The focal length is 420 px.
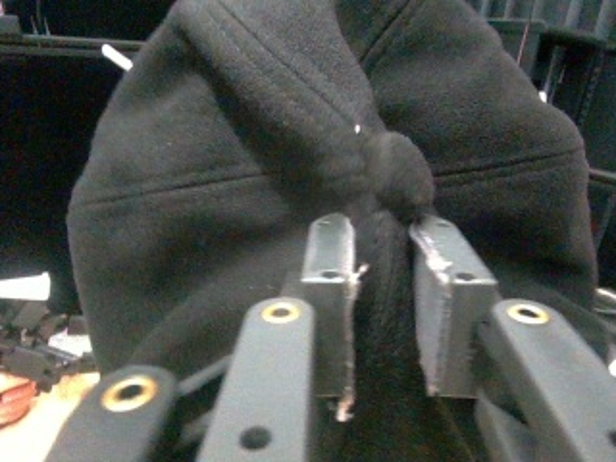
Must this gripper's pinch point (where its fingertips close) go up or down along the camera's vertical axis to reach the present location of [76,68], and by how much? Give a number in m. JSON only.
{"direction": "up", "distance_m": 0.396}

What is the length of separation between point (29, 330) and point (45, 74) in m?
0.757

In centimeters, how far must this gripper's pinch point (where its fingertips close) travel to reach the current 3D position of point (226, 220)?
5.0

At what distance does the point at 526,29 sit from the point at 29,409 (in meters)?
1.618

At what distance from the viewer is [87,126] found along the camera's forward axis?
1104 mm

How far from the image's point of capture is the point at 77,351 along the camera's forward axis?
520mm

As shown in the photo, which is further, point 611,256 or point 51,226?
point 611,256

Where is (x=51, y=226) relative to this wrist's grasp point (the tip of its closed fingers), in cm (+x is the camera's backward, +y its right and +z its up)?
(-100.4, -67.4, 2.1)

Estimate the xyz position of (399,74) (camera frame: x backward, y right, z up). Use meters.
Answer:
(-0.140, 0.031, 0.053)

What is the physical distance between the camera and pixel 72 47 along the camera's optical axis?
98.5 cm

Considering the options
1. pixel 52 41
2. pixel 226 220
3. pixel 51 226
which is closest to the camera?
pixel 226 220

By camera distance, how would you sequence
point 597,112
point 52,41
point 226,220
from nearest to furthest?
point 226,220 → point 52,41 → point 597,112

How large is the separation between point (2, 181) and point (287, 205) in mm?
1129

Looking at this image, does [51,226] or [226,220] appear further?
[51,226]

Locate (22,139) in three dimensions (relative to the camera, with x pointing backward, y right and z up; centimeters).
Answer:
(-101.6, -66.4, 21.3)

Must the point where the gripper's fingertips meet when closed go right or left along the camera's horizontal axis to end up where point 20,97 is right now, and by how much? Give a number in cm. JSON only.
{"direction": "left", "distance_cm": 66.4}

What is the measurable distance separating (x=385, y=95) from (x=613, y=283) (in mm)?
2267

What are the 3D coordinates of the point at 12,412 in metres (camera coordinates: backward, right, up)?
(-0.489, -0.330, -0.204)

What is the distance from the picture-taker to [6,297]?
1.566 ft

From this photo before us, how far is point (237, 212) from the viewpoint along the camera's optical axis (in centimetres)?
13.4

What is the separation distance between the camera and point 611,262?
186.5 centimetres

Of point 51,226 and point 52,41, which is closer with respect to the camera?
point 52,41

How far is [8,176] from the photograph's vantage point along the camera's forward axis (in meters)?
1.020

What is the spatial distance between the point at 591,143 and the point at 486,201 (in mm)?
1950

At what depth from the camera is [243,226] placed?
134mm

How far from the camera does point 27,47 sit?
0.940 m
